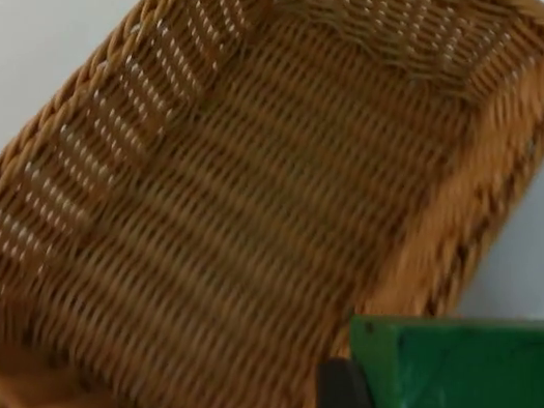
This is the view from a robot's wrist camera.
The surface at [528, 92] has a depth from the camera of 30.8 cm.
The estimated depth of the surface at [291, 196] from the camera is 32.7 cm.
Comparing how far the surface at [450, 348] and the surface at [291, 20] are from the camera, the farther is the surface at [291, 20].
